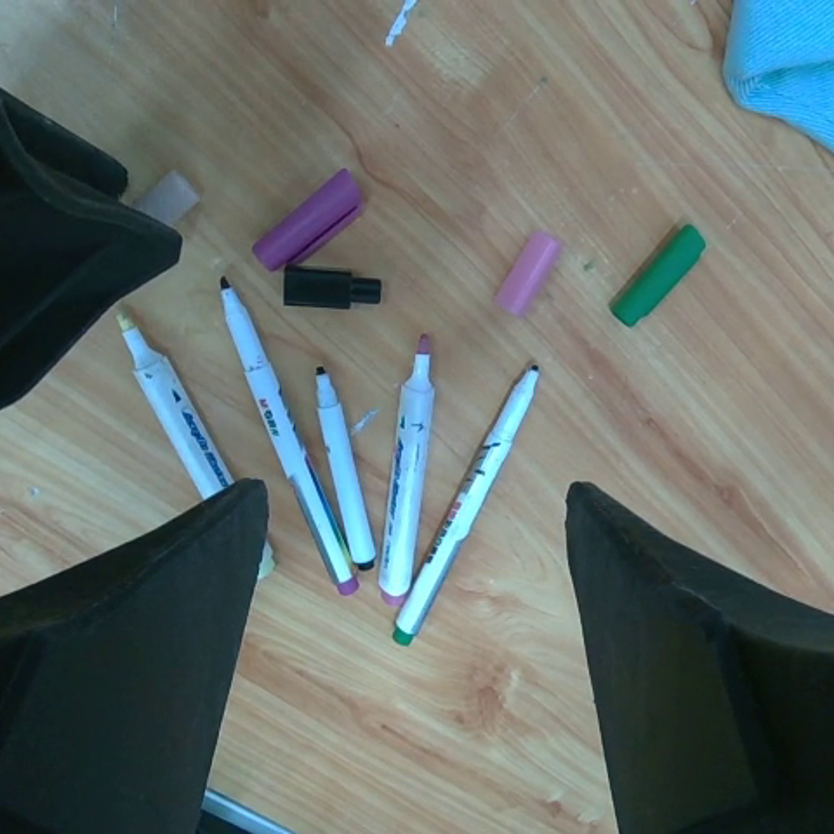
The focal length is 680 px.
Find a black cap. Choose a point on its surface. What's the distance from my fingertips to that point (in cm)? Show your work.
Where the fingertips would meet: pixel (414, 501), depth: about 14.9 cm
Black cap: pixel (306, 287), depth: about 23.0 cm
Ahead = object depth - fingertip depth = 23.0 - 14.9 = 8.1 cm
Right of the fingertips: about -4.0 cm
Down from the fingertips: about -6.2 cm
Total distance = sqrt(ahead^2 + right^2 + down^2) = sqrt(8.1^2 + (-4.0)^2 + (-6.2)^2) = 11.0 cm
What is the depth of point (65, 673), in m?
0.071
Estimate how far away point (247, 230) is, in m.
0.232
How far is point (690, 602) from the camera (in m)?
0.083
